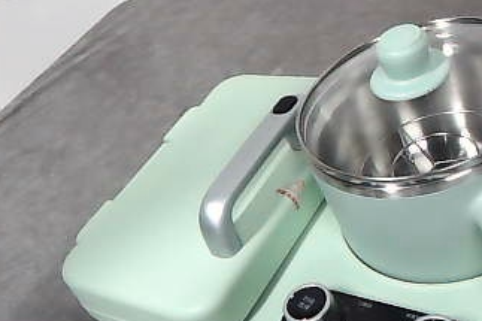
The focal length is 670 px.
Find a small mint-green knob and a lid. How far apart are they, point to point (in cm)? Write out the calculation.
Small mint-green knob: pixel (414, 69), depth ≈ 38.7 cm
Lid: pixel (436, 100), depth ≈ 41.9 cm
Offset across the image ≈ 2.3 cm
Depth offset = 41.9 - 38.7 = 3.2 cm
Total distance = √(offset across the image² + depth offset²) = √(2.3² + 3.2²) = 3.9 cm
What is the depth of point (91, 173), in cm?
76.4
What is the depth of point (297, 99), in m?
0.49
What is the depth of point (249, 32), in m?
0.88
